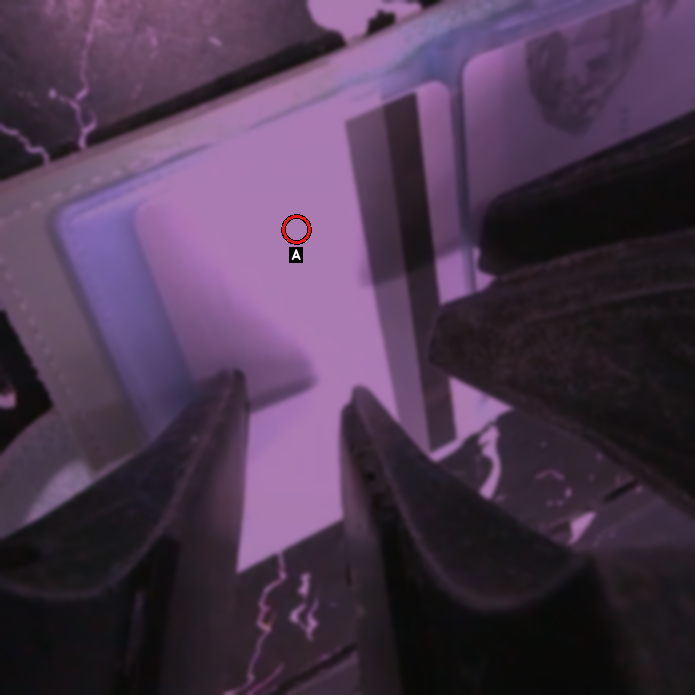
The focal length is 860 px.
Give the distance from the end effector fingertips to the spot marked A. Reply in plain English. Around 31 mm, I'd say.
